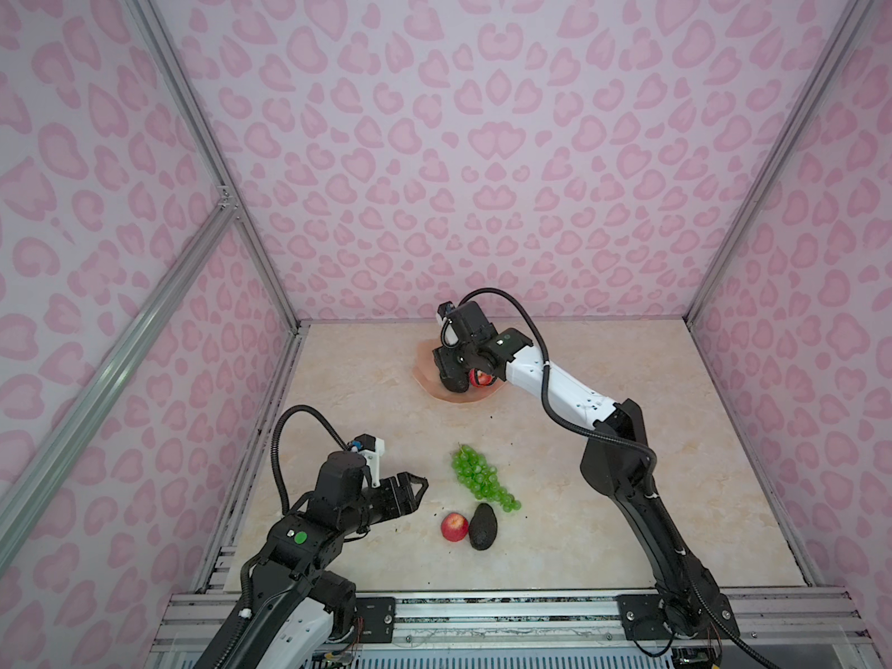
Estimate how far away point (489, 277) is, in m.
1.159
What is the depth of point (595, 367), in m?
1.119
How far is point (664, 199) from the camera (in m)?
0.988
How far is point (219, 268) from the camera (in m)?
0.938
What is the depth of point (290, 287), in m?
1.177
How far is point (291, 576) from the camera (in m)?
0.504
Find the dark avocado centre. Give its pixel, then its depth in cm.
(482, 532), 80.0 cm
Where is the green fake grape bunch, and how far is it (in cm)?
(469, 465), 90.7 cm
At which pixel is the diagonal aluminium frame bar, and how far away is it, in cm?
(223, 211), 90.8 cm
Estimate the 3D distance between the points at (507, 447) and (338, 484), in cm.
48.4
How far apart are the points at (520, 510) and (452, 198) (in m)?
0.724
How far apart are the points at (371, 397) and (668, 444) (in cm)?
72.8
